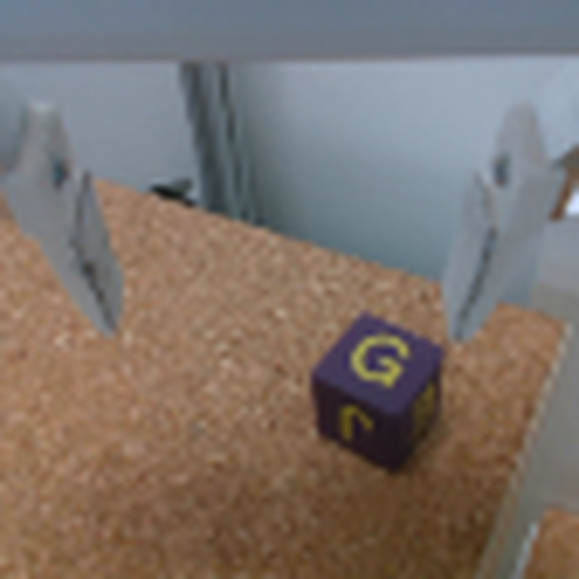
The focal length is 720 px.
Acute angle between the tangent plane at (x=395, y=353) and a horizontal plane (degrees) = 1°
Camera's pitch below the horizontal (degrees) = 45°
